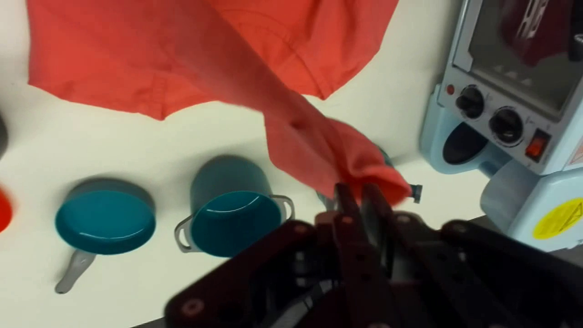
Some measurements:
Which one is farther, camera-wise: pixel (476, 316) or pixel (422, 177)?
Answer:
pixel (422, 177)
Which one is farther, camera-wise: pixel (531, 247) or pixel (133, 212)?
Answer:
pixel (133, 212)
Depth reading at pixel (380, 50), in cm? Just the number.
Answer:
42.0
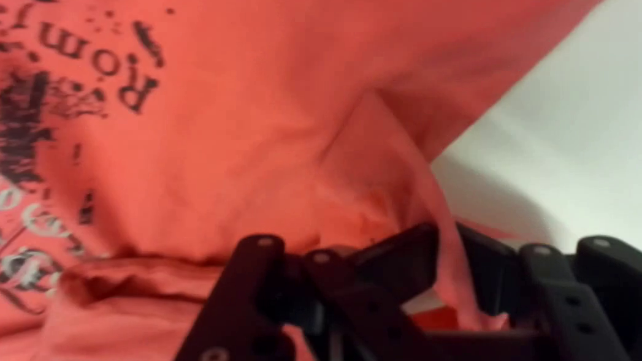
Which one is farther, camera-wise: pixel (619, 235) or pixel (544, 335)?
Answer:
pixel (619, 235)
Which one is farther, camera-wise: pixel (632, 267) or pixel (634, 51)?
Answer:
pixel (634, 51)
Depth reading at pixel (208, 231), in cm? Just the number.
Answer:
22.0
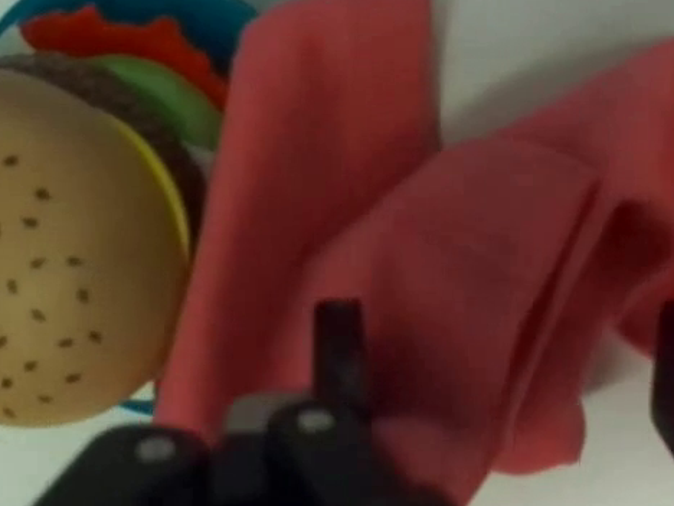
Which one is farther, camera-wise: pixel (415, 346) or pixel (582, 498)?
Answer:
pixel (582, 498)
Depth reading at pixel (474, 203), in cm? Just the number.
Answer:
16.5
